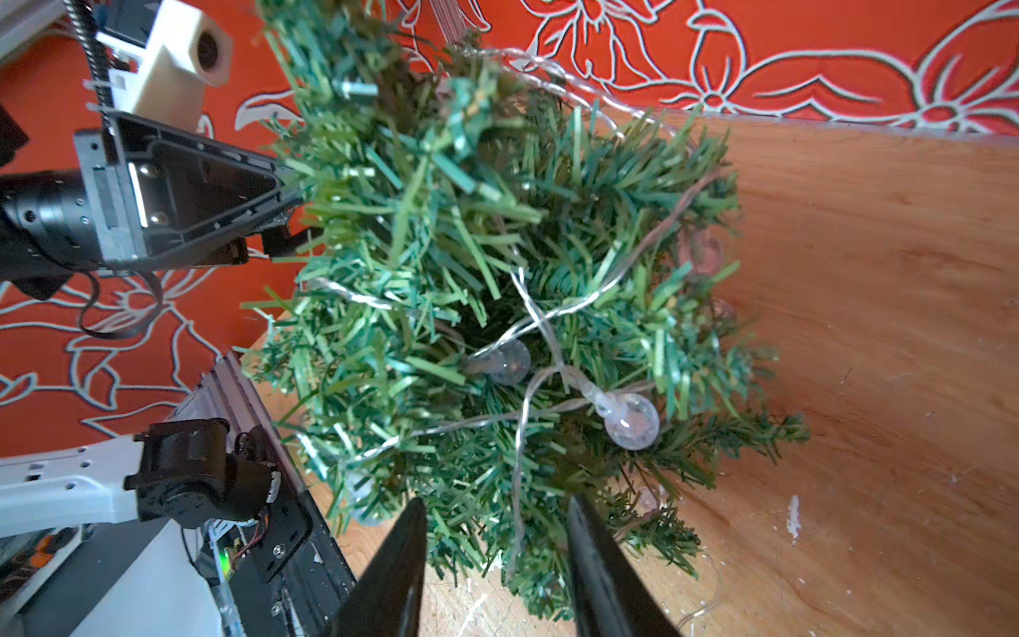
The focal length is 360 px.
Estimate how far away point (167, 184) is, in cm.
17.2
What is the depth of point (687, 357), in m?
0.088
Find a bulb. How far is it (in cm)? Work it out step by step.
Location: (628, 412)
Endpoints: (626, 393), (630, 449)
Apparent span = sqrt((630 - 626)^2 + (449 - 393)^2) = 56 px
True span: about 1.7 cm
Depth = focal length * true span / apparent span = 360 * 1.7 / 56 = 10.9 cm
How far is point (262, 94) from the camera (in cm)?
57.0
